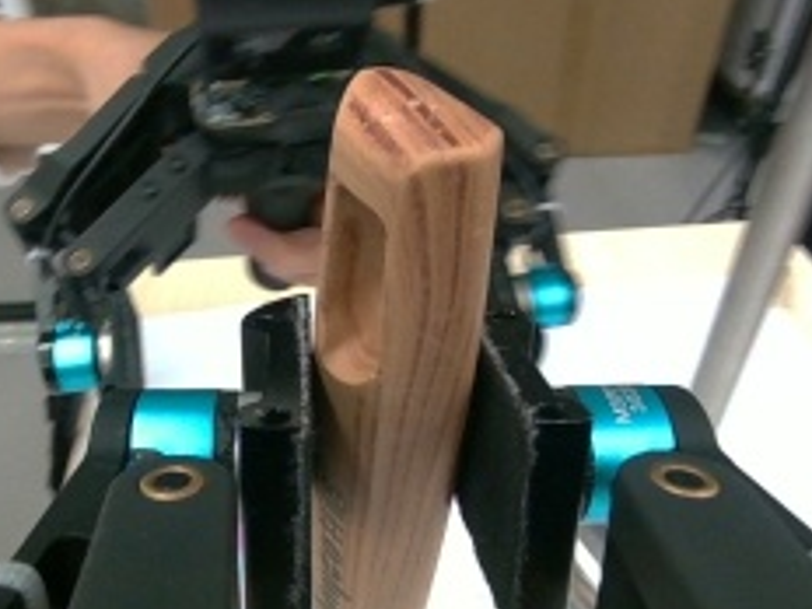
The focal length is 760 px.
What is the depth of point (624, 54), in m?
1.925
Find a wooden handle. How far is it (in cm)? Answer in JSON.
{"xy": [418, 148], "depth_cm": 7.1}
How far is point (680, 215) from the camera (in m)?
1.854
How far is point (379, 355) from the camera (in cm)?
8.2
